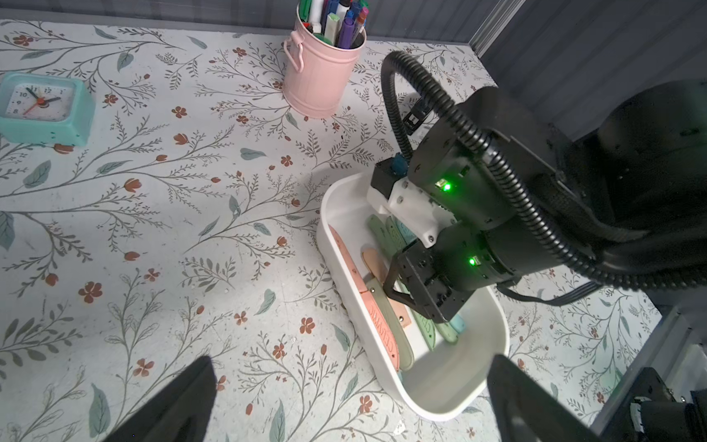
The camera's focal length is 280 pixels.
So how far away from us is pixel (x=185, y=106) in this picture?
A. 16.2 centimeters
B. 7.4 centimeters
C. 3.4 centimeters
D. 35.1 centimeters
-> D. 35.1 centimeters
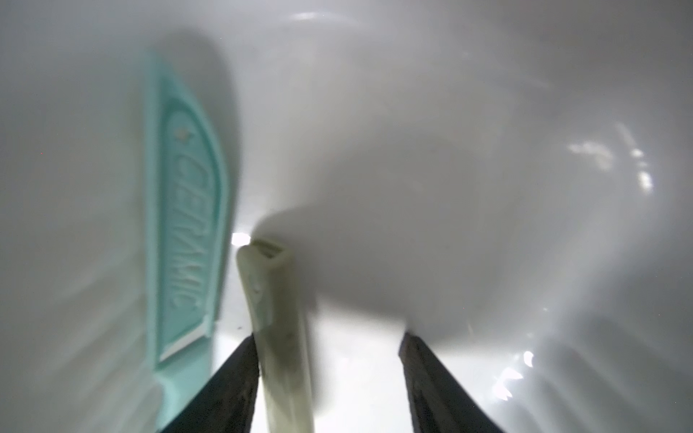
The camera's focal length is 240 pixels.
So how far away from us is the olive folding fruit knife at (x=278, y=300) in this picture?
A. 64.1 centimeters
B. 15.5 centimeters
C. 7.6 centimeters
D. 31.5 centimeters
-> C. 7.6 centimeters
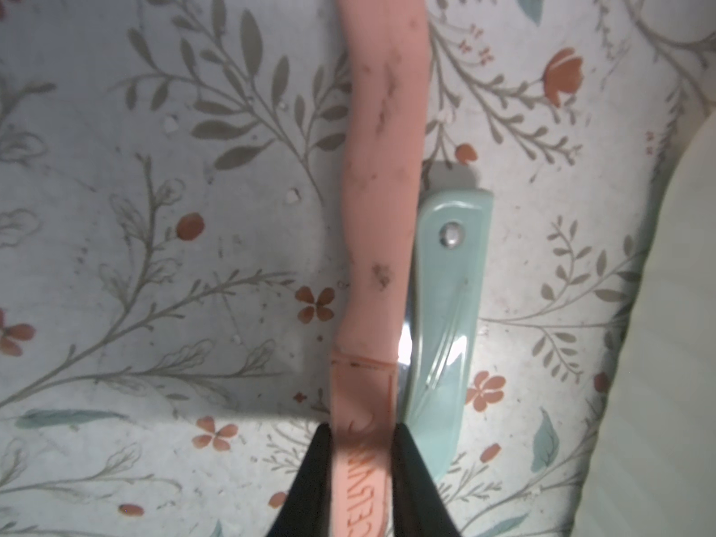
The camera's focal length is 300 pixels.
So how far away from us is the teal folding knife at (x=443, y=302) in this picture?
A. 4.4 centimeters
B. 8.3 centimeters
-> B. 8.3 centimeters
